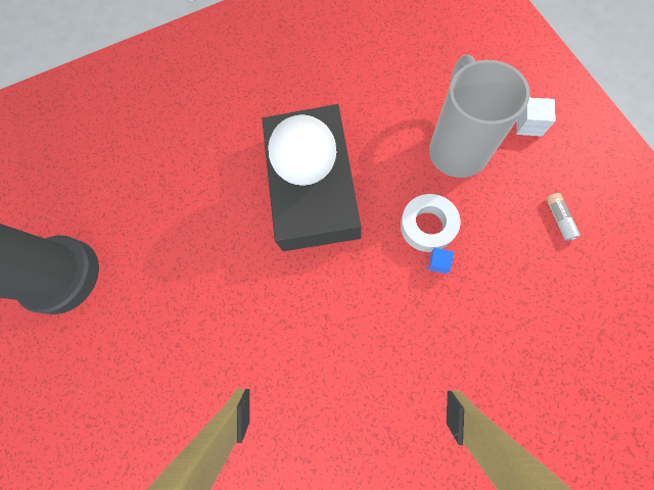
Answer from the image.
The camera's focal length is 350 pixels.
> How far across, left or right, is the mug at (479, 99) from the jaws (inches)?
right 6.0
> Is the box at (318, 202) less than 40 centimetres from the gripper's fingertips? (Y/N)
Y
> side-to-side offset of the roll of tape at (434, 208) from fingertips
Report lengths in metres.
right 0.107
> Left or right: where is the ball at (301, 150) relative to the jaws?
left
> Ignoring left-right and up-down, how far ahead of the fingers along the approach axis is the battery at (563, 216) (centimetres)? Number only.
21.3
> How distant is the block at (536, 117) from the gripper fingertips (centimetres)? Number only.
37.9
